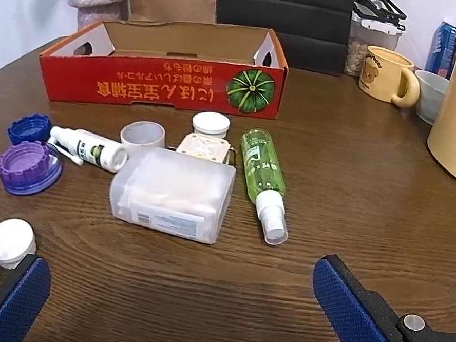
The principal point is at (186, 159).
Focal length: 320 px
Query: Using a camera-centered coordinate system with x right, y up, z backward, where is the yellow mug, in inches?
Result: (13.6, 5.6, -17.1)
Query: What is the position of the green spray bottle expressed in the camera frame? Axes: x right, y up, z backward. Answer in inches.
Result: (2.6, -0.3, -10.0)
